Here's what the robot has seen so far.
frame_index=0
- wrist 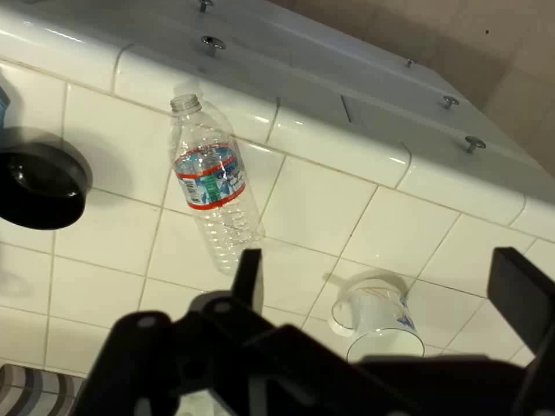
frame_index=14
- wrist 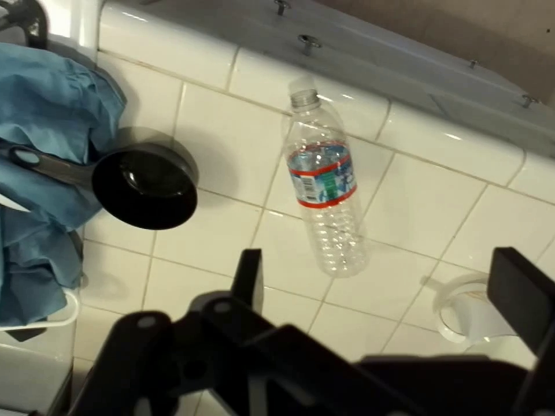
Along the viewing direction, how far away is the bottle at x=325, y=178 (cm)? 39.3
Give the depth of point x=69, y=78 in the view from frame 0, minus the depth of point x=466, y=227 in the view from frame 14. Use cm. -6.6
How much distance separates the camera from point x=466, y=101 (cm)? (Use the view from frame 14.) 59.8
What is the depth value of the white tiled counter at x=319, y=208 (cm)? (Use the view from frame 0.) 49.9
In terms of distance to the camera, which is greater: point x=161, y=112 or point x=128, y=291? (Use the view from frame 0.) point x=128, y=291
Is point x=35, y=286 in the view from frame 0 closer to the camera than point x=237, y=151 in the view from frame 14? No.
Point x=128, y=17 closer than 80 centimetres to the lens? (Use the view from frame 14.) Yes.
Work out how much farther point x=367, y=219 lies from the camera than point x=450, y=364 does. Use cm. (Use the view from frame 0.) 41.6
